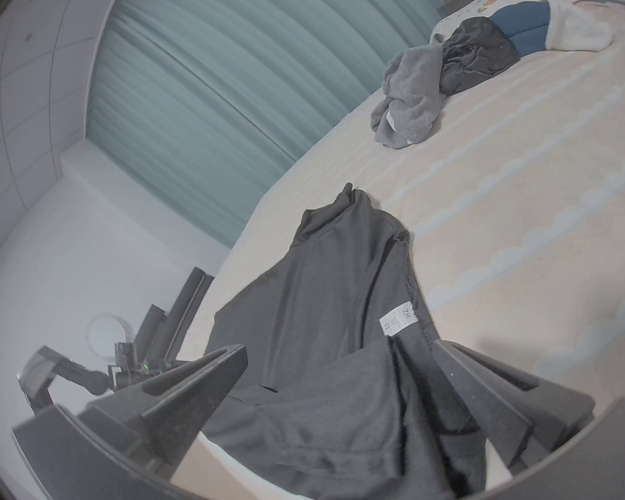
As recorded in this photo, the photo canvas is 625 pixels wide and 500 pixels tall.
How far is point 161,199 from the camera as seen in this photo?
2.229 meters

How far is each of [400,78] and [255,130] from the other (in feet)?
5.134

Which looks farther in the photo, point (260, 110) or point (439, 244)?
point (260, 110)

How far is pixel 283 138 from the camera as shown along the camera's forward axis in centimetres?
153.4

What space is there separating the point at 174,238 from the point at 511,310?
9.129 ft

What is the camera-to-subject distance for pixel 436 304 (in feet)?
0.448

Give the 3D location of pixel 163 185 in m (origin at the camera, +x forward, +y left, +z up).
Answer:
(2.090, 1.794, 0.748)

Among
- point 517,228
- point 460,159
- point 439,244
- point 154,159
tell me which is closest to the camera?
point 517,228

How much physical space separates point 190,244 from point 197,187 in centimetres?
70.2

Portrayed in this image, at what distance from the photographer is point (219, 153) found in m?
1.736

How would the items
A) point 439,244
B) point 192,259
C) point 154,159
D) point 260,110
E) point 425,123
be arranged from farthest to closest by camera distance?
1. point 192,259
2. point 154,159
3. point 260,110
4. point 425,123
5. point 439,244

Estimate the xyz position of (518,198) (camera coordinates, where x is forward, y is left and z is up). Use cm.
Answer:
(11.4, -16.6, 4.2)

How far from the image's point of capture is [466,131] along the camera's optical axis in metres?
0.199

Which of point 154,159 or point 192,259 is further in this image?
point 192,259

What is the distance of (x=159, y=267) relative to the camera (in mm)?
2048

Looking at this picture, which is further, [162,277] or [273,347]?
[162,277]

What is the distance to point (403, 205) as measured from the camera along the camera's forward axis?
0.229m

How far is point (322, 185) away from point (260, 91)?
1.310 m

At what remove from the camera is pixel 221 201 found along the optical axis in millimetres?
2138

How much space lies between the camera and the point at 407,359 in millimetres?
127

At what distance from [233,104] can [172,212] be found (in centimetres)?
159.5

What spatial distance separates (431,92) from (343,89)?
1.236 meters

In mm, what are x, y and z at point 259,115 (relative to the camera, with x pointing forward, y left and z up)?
(1420, 442, 1052)
